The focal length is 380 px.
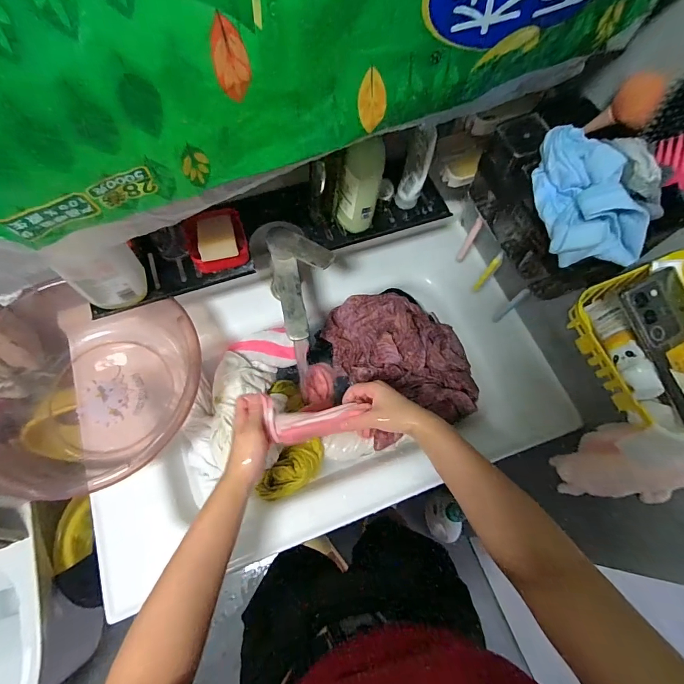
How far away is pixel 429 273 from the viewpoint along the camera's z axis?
770mm

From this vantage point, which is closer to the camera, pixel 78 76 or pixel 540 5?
pixel 78 76

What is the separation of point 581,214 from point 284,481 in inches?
21.65

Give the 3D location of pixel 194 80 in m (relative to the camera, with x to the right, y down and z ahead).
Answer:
(-0.098, -0.172, 0.244)

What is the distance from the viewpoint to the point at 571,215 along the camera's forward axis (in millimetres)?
401

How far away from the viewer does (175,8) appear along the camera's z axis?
0.703ft

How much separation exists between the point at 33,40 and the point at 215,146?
124mm

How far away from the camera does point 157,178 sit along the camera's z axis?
29.7 centimetres

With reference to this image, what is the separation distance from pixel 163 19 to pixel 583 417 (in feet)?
2.53

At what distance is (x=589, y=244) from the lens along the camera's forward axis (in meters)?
0.39

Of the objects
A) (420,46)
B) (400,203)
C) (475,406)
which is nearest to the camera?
(420,46)

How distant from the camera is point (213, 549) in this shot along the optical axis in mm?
400

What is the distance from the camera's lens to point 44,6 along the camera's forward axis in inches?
7.25

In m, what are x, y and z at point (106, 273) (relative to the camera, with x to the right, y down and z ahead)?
(-0.297, -0.085, 0.451)

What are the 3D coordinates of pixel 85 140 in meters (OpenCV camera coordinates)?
(-0.173, -0.134, 0.243)

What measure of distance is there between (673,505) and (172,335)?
2.661 ft

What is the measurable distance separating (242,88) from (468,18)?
18.2 cm

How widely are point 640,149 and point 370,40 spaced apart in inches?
12.17

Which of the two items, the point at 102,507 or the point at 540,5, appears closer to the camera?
the point at 540,5

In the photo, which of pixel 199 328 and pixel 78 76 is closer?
pixel 78 76

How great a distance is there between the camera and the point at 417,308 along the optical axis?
29.46 inches

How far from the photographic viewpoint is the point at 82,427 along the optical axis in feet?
1.94

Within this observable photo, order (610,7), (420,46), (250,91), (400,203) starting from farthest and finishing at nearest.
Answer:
(400,203) → (610,7) → (420,46) → (250,91)
